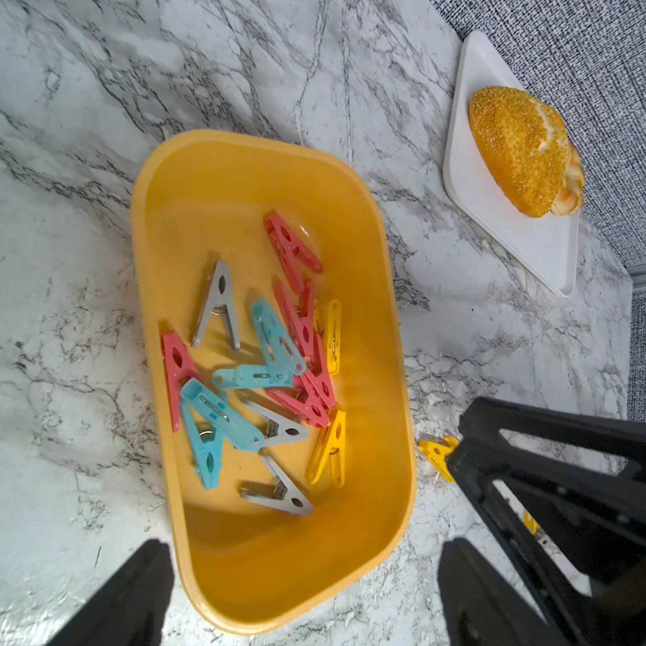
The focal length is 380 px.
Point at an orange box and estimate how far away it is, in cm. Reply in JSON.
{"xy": [267, 562], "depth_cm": 23.6}
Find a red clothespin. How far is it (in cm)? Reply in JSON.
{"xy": [289, 246], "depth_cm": 27.4}
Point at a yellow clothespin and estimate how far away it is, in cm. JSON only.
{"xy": [330, 452], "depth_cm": 29.1}
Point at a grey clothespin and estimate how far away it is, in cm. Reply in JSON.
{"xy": [218, 304], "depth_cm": 24.4}
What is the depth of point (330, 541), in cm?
25.1
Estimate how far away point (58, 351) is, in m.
0.201
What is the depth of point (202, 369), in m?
0.241
